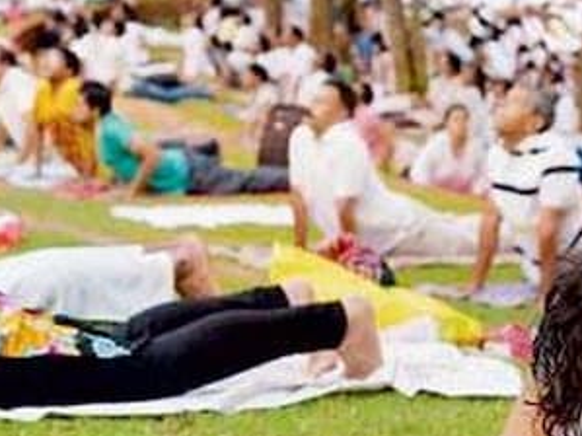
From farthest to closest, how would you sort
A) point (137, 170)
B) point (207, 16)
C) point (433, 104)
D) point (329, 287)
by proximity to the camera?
1. point (207, 16)
2. point (433, 104)
3. point (137, 170)
4. point (329, 287)

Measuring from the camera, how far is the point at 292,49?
2430cm

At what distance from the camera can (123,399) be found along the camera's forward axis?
725cm

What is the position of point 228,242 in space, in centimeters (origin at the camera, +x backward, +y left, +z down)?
(-1306, 35, 14)

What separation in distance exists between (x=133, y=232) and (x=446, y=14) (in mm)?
24104

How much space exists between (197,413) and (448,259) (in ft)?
17.2

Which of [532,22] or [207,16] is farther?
[532,22]

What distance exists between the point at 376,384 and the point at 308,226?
459cm

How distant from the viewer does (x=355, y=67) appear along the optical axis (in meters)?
26.9

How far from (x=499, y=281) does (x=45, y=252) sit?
3.61 metres

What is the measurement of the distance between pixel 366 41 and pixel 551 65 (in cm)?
234

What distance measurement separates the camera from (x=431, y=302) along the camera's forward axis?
30.4 ft

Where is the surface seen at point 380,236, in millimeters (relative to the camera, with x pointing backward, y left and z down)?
(-11965, -464, 95)

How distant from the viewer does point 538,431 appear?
152 inches

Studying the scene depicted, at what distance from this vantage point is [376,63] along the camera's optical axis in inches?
1089

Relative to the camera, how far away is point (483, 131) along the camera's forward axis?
1850cm

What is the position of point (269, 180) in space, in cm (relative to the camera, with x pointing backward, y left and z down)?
(-1553, 14, -25)

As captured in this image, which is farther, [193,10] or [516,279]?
[193,10]

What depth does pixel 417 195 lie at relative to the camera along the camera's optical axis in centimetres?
1589

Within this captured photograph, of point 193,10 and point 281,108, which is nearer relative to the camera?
point 281,108

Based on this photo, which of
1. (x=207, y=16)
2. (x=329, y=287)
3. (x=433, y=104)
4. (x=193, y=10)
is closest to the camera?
(x=329, y=287)

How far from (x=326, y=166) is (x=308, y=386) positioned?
3977 mm

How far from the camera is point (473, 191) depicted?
16.3 metres
